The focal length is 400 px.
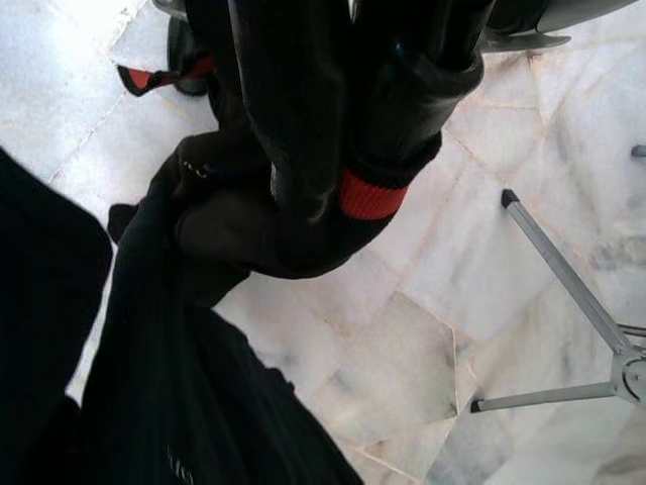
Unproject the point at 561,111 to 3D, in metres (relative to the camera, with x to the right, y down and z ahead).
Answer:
(0.476, -0.273, 0.814)

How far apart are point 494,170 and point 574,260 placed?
312 mm

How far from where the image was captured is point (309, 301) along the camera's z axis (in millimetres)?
701

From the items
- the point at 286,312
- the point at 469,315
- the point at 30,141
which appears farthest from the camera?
the point at 469,315

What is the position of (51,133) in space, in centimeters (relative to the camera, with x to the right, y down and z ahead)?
(-35.7, -14.8, 52.8)

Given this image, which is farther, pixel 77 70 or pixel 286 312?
pixel 286 312

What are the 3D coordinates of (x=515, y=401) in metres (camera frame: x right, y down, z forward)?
(0.365, 0.296, 0.775)

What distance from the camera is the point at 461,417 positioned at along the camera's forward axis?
87.5 cm

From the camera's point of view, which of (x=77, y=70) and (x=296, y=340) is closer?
(x=77, y=70)

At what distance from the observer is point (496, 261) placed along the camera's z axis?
82.4 centimetres

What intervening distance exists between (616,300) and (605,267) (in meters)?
0.102

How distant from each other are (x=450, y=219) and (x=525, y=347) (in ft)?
1.200

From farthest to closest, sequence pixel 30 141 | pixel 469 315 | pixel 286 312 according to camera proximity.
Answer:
pixel 469 315 > pixel 286 312 > pixel 30 141

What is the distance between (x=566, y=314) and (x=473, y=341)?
255 millimetres

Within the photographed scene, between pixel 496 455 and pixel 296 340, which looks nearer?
pixel 296 340

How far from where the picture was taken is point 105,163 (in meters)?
0.553

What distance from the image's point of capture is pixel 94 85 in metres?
0.533

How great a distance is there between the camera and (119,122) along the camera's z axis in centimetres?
55.0

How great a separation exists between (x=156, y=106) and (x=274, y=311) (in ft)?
1.173

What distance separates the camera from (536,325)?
2.937ft

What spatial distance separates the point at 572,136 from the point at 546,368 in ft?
1.691

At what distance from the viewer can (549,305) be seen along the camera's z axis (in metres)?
0.897

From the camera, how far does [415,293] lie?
77.3cm
